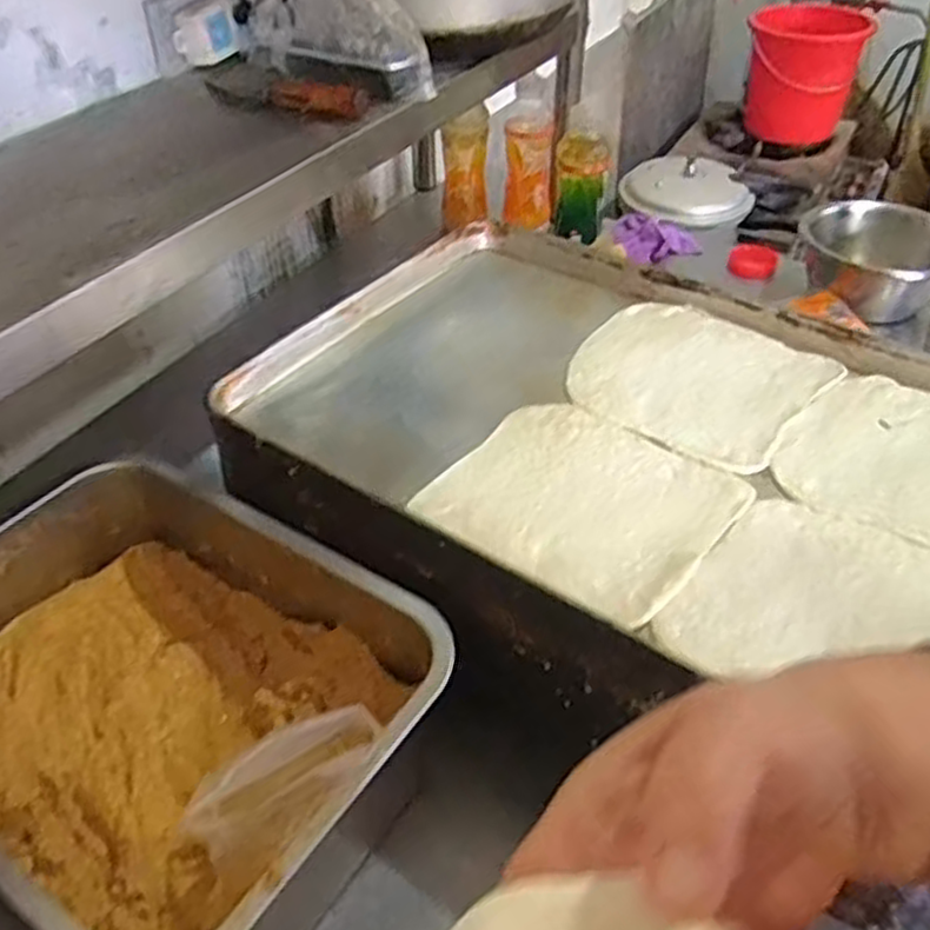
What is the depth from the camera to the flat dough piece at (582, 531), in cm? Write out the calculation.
Edges: (406, 507), (755, 492)
Physical size parallel to the image plane ≈ 25.1 cm
Size in the image = √((755 - 406)² + (507 - 492)²) = 349 px
Focal length ≈ 850 px
Distance from the camera = focal length × physical size / size in the image = 850 × 25.1 / 349 = 61.1 cm
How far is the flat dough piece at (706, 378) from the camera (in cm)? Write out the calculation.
Edges: (565, 385), (846, 372)
Physical size parallel to the image plane ≈ 24.3 cm
Size in the image = √((846 - 565)² + (385 - 372)²) = 281 px
Distance from the camera = focal length × physical size / size in the image = 850 × 24.3 / 281 = 73.5 cm
